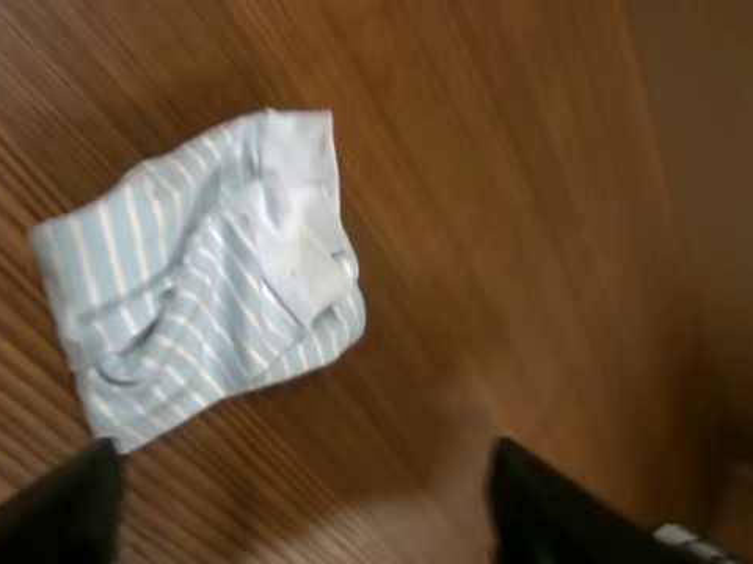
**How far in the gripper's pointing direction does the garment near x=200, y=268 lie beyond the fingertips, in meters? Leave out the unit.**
0.117

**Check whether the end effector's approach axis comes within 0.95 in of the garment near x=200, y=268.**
No.

